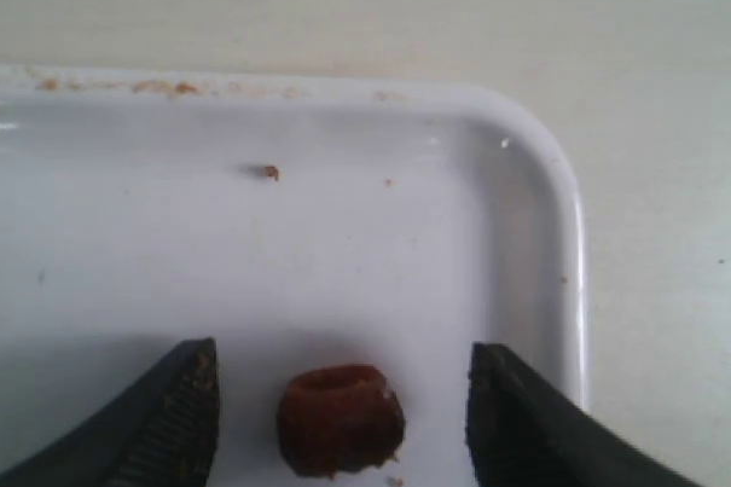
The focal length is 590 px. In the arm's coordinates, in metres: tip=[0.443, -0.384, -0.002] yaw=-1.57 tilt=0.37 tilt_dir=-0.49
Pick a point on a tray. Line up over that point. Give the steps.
Tray: pixel (128, 228)
Spot straight below the gripper: (350, 385)
Gap right in the image ≈ -0.045 m
Gap up in the image ≈ 0.030 m
Image right, in the arm's axes = (cos(yaw), sin(yaw)) = (cos(-1.57), sin(-1.57)) = (0.001, -1.000)
Image up, in the arm's axes = (-sin(yaw), cos(yaw)) = (1.000, 0.001)
Move = gap right × image right + gap up × image up = -0.045 × (0.001, -1.000) + 0.030 × (1.000, 0.001) = (0.030, 0.045) m
New position = tip + move = (0.443, -0.384) + (0.030, 0.045) = (0.473, -0.339) m
Length of the move = √(0.030² + 0.045²) = 0.054 m
Lined up before moving (within 0.02 m)? 0.054 ≥ 0.02, so no
